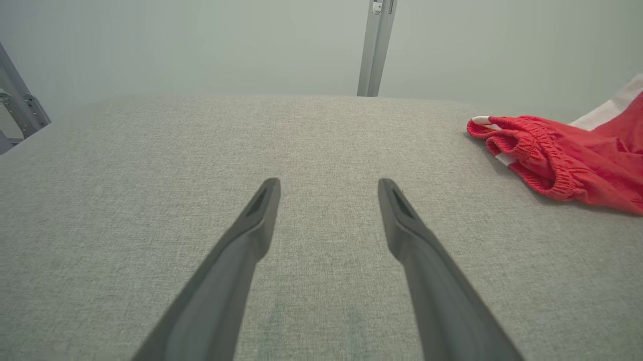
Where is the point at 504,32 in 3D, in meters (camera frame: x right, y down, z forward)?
(0.500, -0.384, 0.662)

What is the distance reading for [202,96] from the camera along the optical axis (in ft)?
1.279

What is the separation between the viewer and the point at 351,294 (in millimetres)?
161

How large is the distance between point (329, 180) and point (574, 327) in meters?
0.209

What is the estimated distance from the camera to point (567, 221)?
8.52 inches

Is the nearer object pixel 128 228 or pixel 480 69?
pixel 128 228

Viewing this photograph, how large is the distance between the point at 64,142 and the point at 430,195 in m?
0.423

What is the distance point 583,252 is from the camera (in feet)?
0.635

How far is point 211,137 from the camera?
0.286 metres

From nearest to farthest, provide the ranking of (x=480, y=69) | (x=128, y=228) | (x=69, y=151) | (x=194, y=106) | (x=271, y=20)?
(x=128, y=228)
(x=69, y=151)
(x=194, y=106)
(x=271, y=20)
(x=480, y=69)

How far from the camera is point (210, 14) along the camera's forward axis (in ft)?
1.948

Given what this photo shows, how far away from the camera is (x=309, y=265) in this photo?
172 millimetres

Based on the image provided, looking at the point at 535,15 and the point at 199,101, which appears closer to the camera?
the point at 199,101

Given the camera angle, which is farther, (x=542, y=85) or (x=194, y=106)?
(x=542, y=85)

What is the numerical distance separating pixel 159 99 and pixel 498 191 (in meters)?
0.476

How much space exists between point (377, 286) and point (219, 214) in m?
0.135

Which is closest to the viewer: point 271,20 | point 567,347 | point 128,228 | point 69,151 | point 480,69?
point 567,347

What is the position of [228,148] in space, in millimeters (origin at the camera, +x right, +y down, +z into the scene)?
(-106, -25, 270)

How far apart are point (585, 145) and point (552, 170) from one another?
0.189ft

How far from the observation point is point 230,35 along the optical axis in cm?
62.6

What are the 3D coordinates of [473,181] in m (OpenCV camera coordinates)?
(0.152, 0.012, 0.248)

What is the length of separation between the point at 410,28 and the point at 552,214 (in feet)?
1.966

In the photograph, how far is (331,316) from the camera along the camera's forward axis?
15.1 cm
